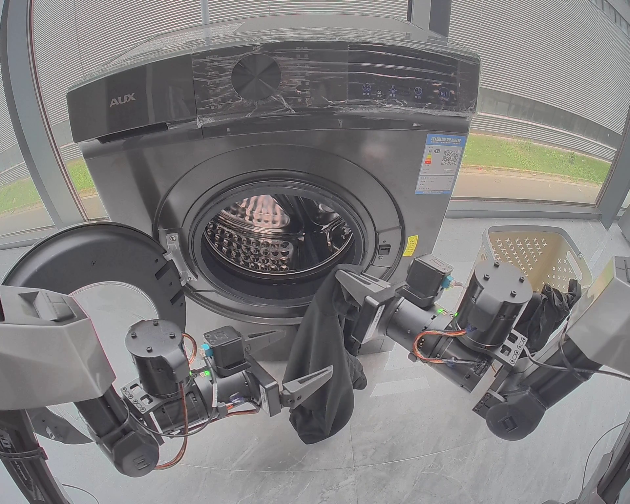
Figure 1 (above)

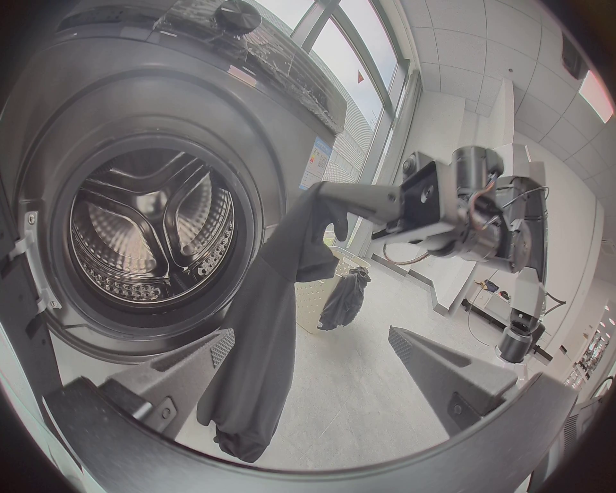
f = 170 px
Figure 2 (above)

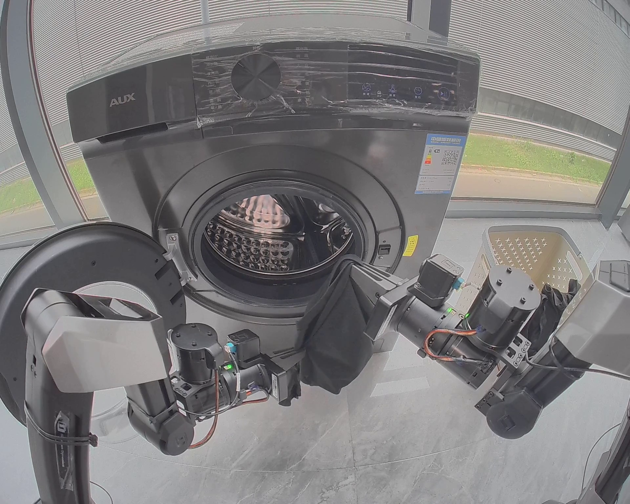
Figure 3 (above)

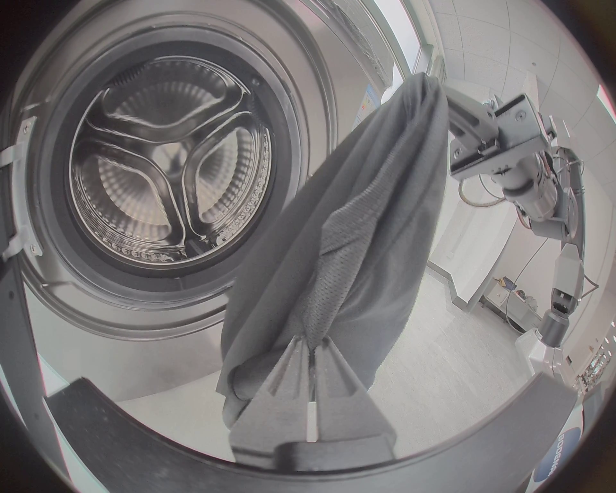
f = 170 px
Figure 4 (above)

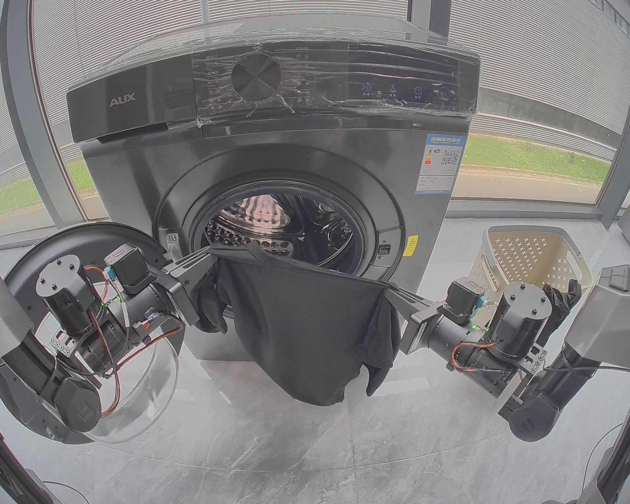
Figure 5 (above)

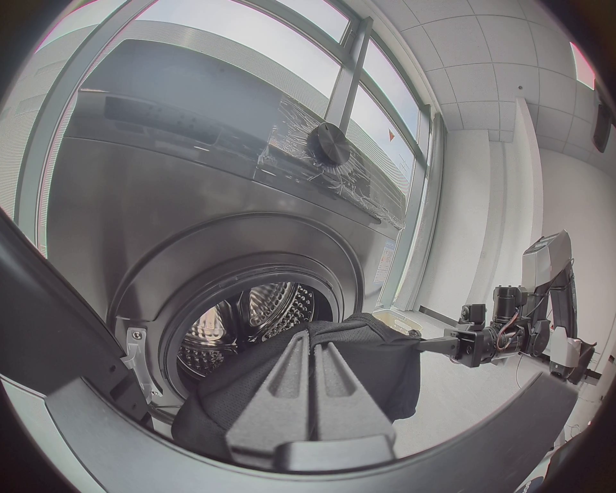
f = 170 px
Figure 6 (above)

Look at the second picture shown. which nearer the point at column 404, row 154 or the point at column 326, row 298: The point at column 326, row 298.
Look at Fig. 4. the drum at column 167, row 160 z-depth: 11.4 inches.
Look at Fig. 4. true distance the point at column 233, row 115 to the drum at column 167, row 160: 7.8 inches.
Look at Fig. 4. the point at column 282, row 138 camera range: 8.1 inches.
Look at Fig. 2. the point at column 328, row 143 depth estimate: 12.8 inches.
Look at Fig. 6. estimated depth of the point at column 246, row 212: 6.7 inches.
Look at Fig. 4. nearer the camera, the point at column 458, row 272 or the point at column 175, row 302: The point at column 175, row 302.
